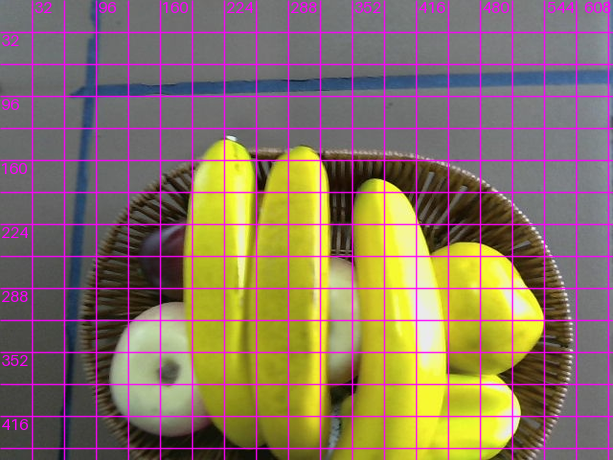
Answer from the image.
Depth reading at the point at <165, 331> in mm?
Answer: 262
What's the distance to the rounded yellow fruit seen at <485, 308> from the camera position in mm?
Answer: 237
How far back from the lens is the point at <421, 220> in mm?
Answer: 311
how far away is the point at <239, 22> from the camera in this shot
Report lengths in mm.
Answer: 352
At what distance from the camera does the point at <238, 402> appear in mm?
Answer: 227
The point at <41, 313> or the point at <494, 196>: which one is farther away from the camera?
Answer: point at <41, 313>
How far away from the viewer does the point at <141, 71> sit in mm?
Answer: 360
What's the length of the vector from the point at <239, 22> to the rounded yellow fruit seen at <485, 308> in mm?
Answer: 279
